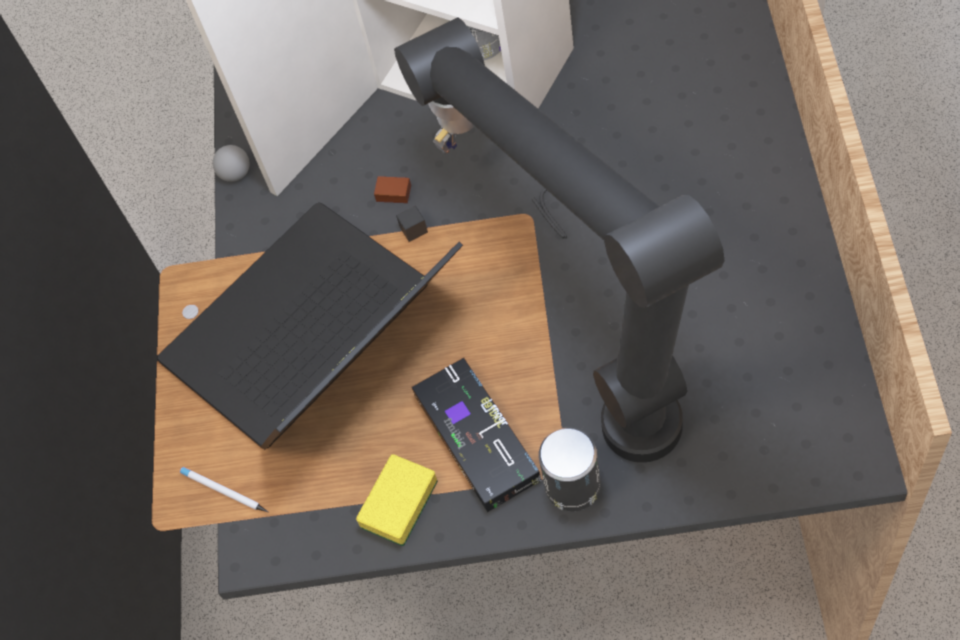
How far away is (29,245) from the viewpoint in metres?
2.263

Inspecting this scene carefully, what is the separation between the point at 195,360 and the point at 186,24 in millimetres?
1832

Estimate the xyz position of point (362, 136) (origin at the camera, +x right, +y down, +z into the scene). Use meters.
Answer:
(-0.186, -0.290, 2.174)

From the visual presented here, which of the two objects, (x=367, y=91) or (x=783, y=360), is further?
(x=367, y=91)

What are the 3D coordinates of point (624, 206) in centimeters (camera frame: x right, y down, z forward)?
(14.7, -11.5, 139.9)

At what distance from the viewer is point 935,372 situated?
283.5 cm

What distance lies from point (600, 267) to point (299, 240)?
456mm

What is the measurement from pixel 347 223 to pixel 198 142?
142.4 centimetres

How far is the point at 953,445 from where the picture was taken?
2751mm

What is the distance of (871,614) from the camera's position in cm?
217.6

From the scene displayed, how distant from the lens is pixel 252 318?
2.014 metres

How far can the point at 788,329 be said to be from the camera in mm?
1911

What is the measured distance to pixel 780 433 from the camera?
1.835 meters

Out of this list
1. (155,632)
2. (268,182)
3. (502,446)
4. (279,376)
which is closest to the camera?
(502,446)

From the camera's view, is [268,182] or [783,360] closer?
[783,360]

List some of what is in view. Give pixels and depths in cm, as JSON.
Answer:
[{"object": "box", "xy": [476, 434], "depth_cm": 185.3}, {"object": "ball", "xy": [230, 163], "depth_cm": 211.5}]

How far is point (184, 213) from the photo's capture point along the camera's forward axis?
3.279 meters

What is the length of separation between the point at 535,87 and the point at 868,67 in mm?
1422
